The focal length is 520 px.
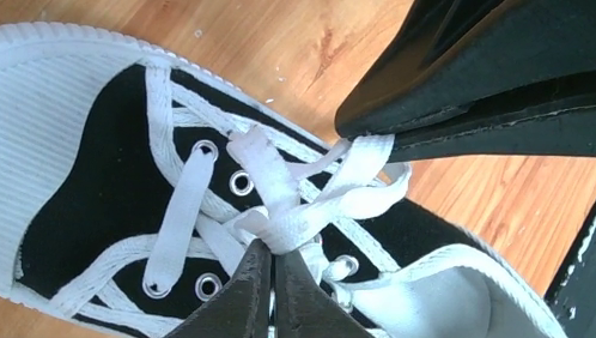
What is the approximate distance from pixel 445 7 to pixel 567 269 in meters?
0.261

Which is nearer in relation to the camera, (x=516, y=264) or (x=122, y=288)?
(x=122, y=288)

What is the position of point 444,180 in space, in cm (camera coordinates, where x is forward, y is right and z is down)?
(27.3, 7.6, 0.6)

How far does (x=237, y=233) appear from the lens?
159 millimetres

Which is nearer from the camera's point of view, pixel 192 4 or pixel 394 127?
pixel 394 127

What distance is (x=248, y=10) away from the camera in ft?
0.711

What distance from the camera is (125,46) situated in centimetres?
16.1

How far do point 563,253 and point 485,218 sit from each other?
0.240 ft

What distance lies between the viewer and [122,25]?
7.56 inches

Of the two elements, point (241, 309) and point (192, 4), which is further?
point (192, 4)

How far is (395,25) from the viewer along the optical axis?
25.4 cm

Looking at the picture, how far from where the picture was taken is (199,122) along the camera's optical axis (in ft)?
0.536

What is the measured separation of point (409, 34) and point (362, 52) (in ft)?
0.369

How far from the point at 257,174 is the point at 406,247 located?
0.069 metres

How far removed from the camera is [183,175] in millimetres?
156

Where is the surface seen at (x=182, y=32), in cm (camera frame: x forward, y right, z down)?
(20.3, -4.6, -5.3)

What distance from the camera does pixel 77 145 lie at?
0.150m

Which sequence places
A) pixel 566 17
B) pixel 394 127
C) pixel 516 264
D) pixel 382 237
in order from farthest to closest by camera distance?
pixel 516 264
pixel 382 237
pixel 394 127
pixel 566 17

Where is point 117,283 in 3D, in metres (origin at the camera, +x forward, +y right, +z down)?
(0.146, -0.052, 0.033)

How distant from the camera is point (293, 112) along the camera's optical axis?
0.228 meters

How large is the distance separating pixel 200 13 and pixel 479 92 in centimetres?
13.8

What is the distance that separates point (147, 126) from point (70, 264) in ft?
0.152

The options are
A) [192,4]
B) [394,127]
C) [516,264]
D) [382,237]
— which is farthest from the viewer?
[516,264]
